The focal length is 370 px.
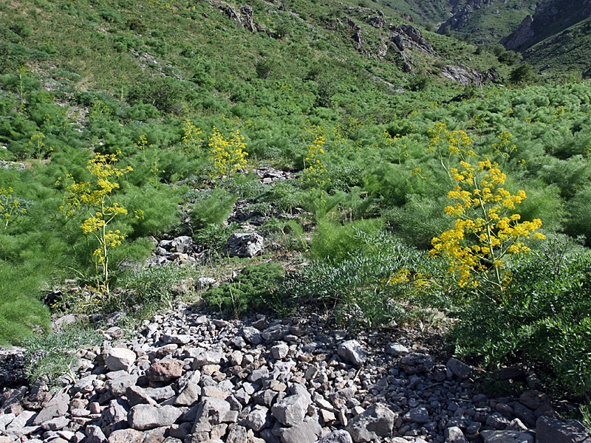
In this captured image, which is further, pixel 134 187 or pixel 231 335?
pixel 134 187

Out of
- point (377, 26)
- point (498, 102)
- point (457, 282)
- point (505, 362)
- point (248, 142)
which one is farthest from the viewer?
point (377, 26)

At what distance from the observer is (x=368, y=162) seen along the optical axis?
10554mm

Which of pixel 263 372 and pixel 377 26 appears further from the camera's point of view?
pixel 377 26

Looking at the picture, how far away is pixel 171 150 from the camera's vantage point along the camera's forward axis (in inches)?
478

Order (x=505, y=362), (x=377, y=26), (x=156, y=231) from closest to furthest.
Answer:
(x=505, y=362)
(x=156, y=231)
(x=377, y=26)

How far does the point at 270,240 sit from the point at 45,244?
3.14 m

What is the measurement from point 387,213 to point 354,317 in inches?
105

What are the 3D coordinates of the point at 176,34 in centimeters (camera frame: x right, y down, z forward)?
(-949, -1493, 2989)

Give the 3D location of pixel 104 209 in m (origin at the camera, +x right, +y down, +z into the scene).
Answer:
(-2.66, -0.17, 5.25)

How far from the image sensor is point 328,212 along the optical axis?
717 cm

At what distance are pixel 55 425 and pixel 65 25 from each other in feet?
91.1

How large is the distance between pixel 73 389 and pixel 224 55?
30103 millimetres

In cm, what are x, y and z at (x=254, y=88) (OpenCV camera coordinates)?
(-266, -864, 2429)

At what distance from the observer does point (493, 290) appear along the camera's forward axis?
312 cm

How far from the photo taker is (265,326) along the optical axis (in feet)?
13.0

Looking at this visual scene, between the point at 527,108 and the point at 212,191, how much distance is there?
16333 mm

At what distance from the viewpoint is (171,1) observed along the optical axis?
35.6m

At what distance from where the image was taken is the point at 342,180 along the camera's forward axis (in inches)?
363

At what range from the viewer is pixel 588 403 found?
7.74 ft

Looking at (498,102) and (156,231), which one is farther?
(498,102)

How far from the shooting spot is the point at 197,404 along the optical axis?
2870 millimetres

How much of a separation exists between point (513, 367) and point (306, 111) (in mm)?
21054
